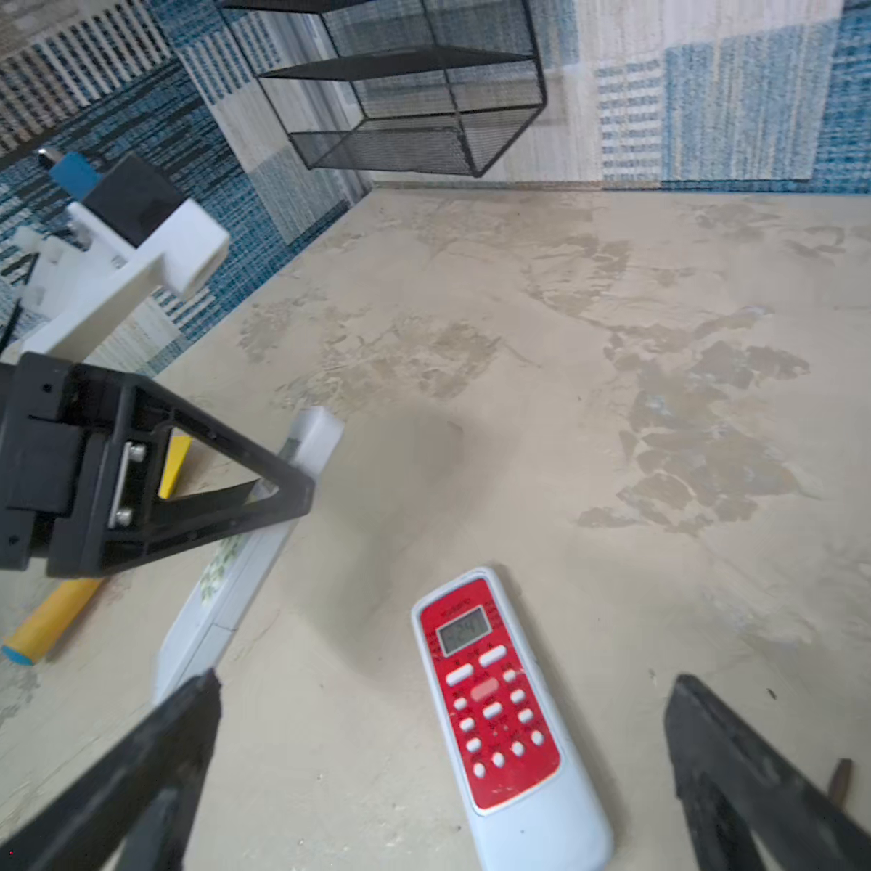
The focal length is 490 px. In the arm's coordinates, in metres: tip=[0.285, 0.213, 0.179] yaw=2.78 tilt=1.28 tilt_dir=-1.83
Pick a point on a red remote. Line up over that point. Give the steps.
Red remote: pixel (538, 822)
Going straight down, the gripper lands at: (564, 839)
Gap right in the picture ≈ -0.009 m
Gap up in the picture ≈ 0.006 m
Picture right, in the arm's axes = (cos(yaw), sin(yaw)) = (cos(2.78), sin(2.78)) = (-0.935, 0.354)
Picture up, in the arm's axes = (-sin(yaw), cos(yaw)) = (-0.354, -0.935)
Move = gap right × picture right + gap up × picture up = -0.009 × (-0.935, 0.354) + 0.006 × (-0.354, -0.935) = (0.006, -0.009) m
New position = tip + move = (0.285, 0.213) + (0.006, -0.009) = (0.291, 0.204) m
Length of the move = √(0.006² + (-0.009)²) = 0.011 m
Lined up before moving (within 0.02 m)? 0.011 < 0.02, so yes
